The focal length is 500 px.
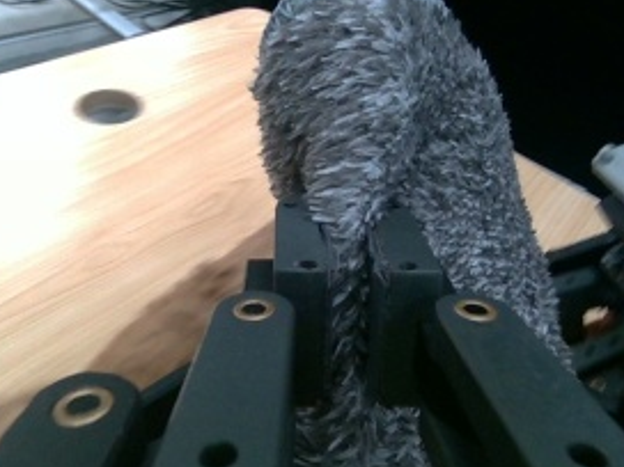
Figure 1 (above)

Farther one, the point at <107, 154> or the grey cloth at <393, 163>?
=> The point at <107, 154> is further.
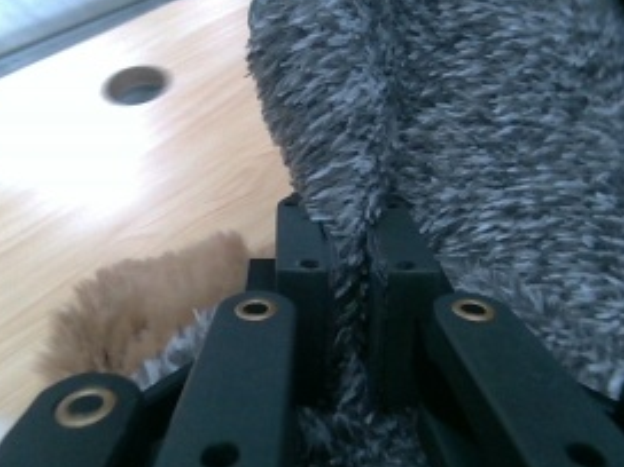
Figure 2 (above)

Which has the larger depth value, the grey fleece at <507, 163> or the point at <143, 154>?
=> The point at <143, 154>.
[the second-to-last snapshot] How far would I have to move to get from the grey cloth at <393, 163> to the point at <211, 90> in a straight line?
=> Best guess: 365 millimeters.
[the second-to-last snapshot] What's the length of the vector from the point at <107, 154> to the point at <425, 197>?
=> They're about 296 millimeters apart.
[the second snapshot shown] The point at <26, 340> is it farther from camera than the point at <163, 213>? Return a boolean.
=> false
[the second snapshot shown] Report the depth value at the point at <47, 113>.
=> Somewhere near 358 millimeters.
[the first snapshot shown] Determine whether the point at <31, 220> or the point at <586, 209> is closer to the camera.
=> The point at <31, 220>.
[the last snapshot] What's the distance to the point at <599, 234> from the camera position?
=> Maybe 143 millimeters.
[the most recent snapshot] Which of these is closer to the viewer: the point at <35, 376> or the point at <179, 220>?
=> The point at <35, 376> is nearer the lens.
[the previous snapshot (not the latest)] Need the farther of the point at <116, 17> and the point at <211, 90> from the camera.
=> My answer is the point at <116, 17>.
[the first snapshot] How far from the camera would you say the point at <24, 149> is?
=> Approximately 347 millimeters.
